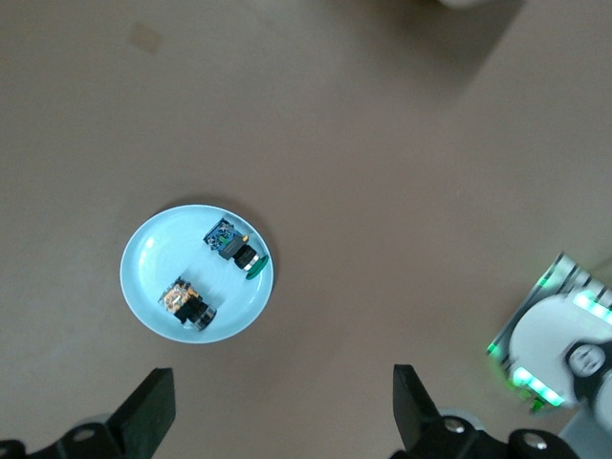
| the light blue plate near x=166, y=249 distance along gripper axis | 11.8 inches |
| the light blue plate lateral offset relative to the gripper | 6.6 inches left |
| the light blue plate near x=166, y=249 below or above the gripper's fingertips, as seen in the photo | above |
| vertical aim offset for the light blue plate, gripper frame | 0.7 inches up |
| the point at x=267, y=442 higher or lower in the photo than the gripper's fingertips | lower |
